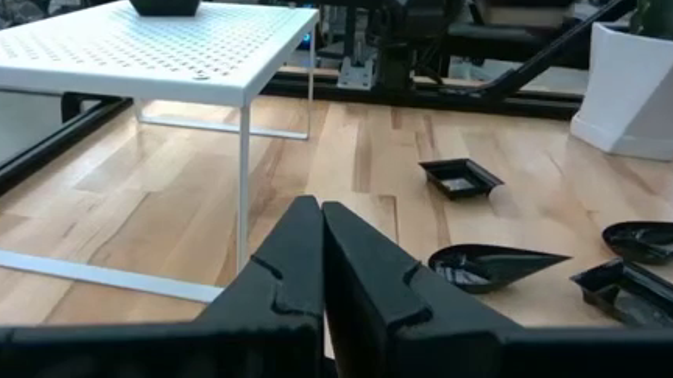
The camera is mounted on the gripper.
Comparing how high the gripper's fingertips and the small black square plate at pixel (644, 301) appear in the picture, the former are higher.
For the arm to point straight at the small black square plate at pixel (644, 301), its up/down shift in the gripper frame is 18.0 cm down.
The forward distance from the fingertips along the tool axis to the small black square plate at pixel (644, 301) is 20.0 cm.
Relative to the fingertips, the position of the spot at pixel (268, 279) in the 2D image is lower.
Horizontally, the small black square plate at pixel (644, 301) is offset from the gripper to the right.
